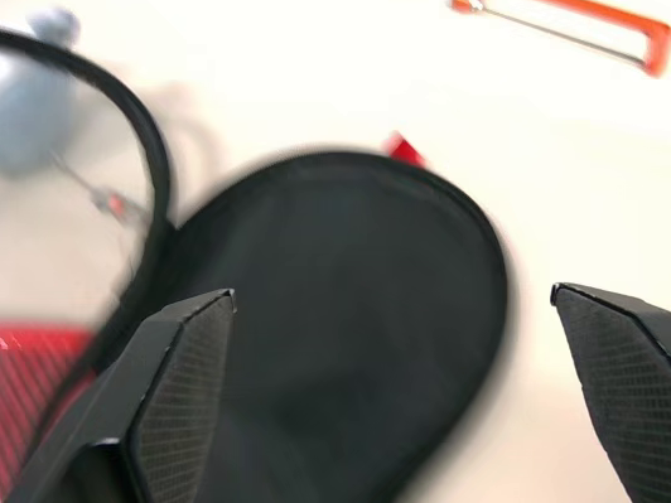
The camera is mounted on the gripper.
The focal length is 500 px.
[INFO] closest to lens, the surface at [133, 342] or the surface at [225, 312]: the surface at [133, 342]
[INFO] distance the surface at [163, 472] to the surface at [133, 342]: 1.9 cm
[INFO] distance camera to the surface at [210, 385]: 8.9 cm
[INFO] the surface at [93, 419] depth estimate: 6.0 cm
[INFO] the surface at [210, 385] to the surface at [93, 419] dist: 2.9 cm
